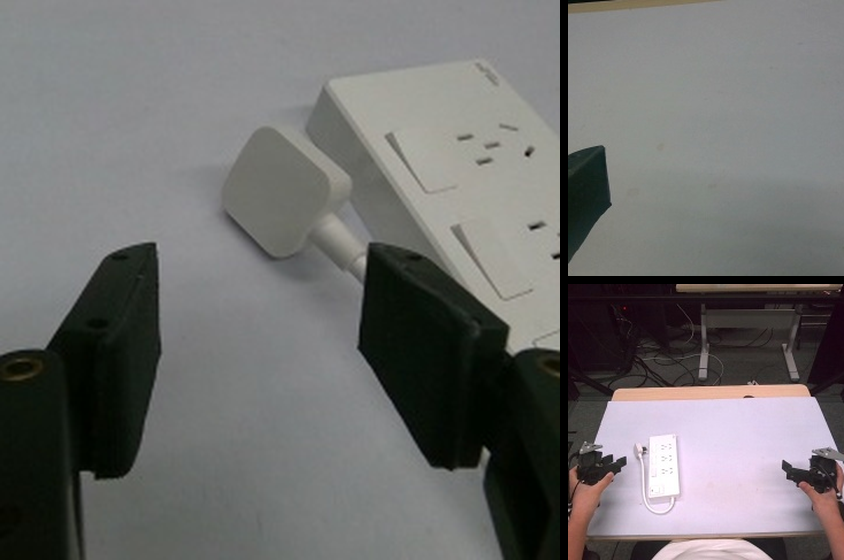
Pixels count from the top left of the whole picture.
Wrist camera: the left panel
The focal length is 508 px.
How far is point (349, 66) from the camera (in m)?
0.248
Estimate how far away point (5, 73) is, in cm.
21.2
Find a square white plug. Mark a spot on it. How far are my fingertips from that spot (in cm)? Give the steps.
Where the fingertips would meet: at (274, 289), depth ≈ 11.2 cm
Square white plug: at (283, 190), depth ≈ 16.8 cm
Forward = object depth − fingertip depth = 16.8 − 11.2 = 5.6 cm
Right of the fingertips ≈ 0.8 cm
Down from the fingertips ≈ -3.2 cm
Total distance = √(forward² + right² + down²) = √(5.6² + 0.8² + (-3.2)²) = 6.5 cm
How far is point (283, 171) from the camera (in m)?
0.166
